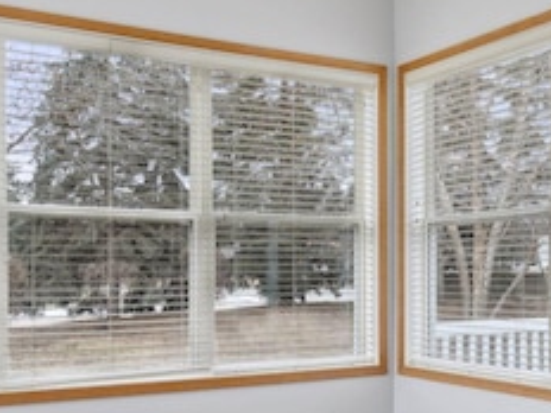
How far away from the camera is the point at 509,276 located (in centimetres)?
428

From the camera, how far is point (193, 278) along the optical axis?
448 centimetres

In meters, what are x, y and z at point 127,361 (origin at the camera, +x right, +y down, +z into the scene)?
(-0.75, 0.79, 4.26)

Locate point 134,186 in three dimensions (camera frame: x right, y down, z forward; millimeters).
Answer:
(-704, -91, 4300)

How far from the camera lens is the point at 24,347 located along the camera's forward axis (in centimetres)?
399

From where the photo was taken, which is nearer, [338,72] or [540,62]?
[540,62]

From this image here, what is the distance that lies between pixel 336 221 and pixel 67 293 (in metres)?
1.61

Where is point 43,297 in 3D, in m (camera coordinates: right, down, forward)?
(-1.10, 0.44, 4.06)

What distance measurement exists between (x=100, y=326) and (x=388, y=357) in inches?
68.6

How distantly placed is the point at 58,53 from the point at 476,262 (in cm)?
237

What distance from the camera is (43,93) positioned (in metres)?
4.13

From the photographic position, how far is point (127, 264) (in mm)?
4277

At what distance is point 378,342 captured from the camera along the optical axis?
4961mm

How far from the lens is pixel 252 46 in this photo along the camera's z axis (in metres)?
4.65

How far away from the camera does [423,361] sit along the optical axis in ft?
15.8

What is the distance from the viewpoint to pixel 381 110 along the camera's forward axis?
504 cm

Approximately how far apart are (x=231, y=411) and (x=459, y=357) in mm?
1282

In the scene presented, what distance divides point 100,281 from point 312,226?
1272 mm

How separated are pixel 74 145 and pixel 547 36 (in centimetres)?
230
